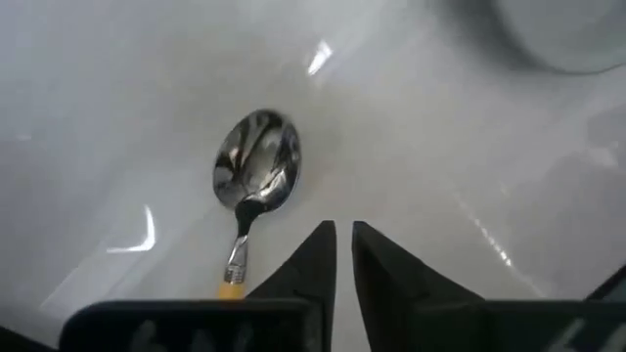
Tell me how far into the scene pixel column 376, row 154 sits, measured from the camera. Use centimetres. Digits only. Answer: 19.5
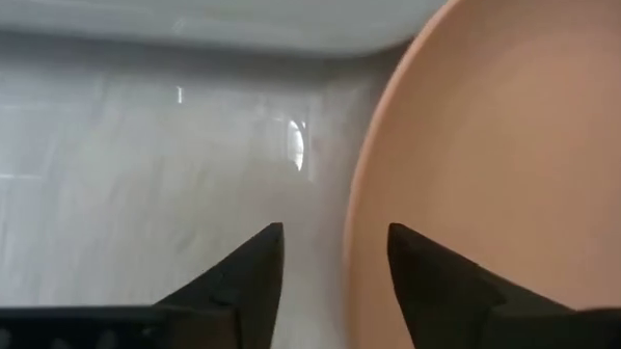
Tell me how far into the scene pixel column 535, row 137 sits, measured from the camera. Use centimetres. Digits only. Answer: 14.9
